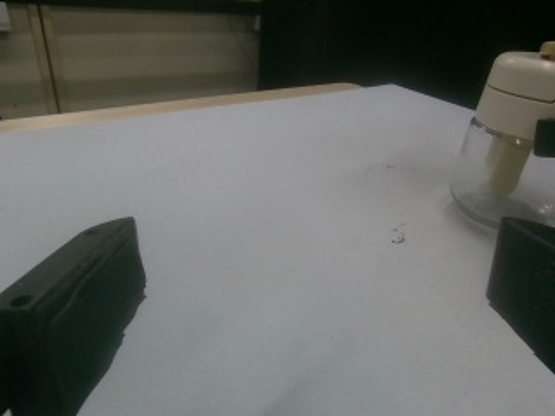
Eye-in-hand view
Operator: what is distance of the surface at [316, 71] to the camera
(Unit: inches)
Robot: 52.3 inches.
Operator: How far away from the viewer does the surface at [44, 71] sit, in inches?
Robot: 50.2 inches.
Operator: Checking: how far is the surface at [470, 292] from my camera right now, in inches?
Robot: 9.1 inches.
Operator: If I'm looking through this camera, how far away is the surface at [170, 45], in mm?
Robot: 1528 millimeters.
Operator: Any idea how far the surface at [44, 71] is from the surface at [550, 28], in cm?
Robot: 142.7 centimeters.
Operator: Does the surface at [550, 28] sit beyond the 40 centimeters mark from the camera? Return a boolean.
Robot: True
